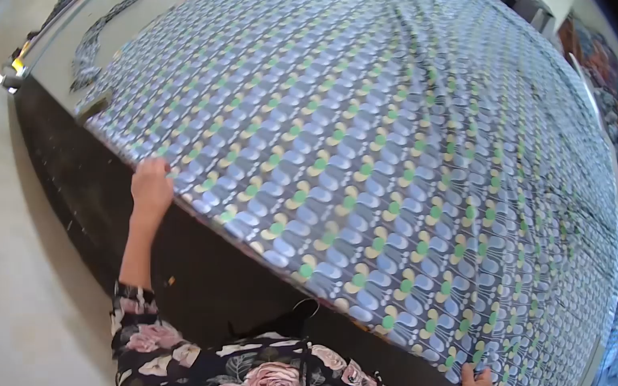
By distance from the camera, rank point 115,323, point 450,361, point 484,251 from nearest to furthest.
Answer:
point 115,323
point 450,361
point 484,251

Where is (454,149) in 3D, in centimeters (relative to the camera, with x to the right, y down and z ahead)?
(30.9, -9.8, 45.2)

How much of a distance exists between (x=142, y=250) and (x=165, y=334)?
0.137 metres

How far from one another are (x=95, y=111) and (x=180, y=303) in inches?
45.74

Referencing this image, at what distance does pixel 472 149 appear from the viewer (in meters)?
0.460

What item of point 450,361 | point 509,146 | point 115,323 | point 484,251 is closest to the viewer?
point 115,323

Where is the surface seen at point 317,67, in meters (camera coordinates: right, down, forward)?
(0.026, -0.300, 0.533)

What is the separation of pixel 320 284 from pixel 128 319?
0.992 ft

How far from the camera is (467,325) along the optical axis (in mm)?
342

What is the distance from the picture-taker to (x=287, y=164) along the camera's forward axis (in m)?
0.450

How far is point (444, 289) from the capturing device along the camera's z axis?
37.0 cm

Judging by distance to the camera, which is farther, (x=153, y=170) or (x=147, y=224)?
(x=153, y=170)

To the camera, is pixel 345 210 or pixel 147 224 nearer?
pixel 147 224

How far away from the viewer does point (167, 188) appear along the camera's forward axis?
1.191 ft

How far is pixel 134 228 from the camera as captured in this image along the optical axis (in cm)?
31.0

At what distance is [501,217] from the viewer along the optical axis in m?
0.397

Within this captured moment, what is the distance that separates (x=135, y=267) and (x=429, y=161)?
0.559 meters

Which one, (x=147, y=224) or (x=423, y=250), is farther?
(x=423, y=250)

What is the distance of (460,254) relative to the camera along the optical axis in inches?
15.23

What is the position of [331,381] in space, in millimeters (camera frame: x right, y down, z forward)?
(31, 210, 216)

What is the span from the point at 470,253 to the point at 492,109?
404 mm

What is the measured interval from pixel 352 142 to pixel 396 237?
19.7 cm

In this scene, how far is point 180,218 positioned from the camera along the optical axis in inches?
46.31
